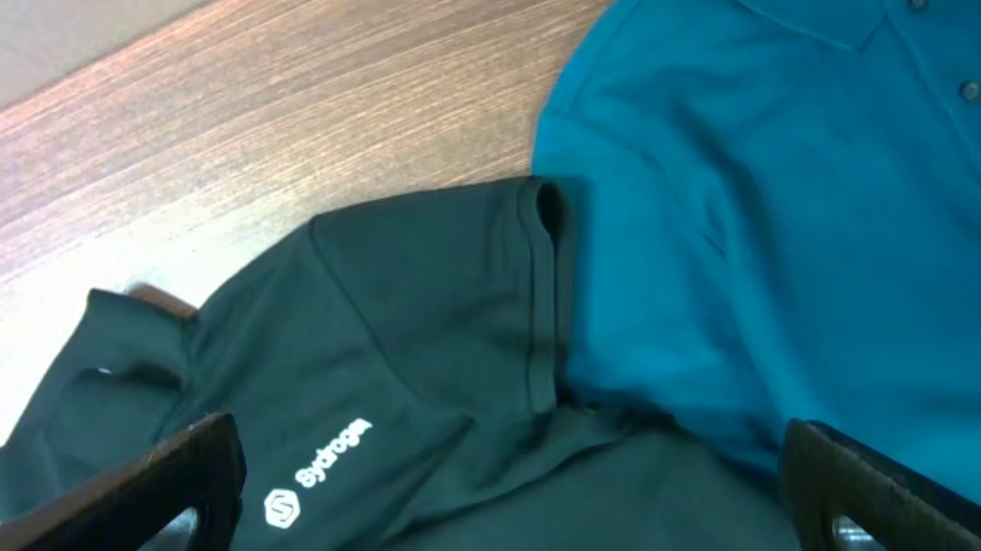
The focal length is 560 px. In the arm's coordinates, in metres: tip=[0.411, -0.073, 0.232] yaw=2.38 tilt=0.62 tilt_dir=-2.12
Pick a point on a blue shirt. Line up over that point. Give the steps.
Blue shirt: pixel (810, 120)
Where the gripper would land: (587, 370)
Gap right in the picture ≈ 0.132 m
Gap up in the picture ≈ 0.144 m
Picture right, in the arm's axes = (cos(yaw), sin(yaw)) = (cos(2.38), sin(2.38)) = (-0.724, 0.690)
Picture up, in the arm's axes = (-sin(yaw), cos(yaw)) = (-0.690, -0.724)
Move = gap right * picture right + gap up * picture up = 0.132 * (-0.724, 0.690) + 0.144 * (-0.690, -0.724) = (-0.195, -0.013) m
Goal = tip + move = (0.411, -0.073) + (-0.195, -0.013) = (0.216, -0.086) m
Distance to move = sqrt((-0.195)^2 + (-0.013)^2) = 0.195 m
Lined up before moving (within 0.02 m)? 0.195 >= 0.02, so no
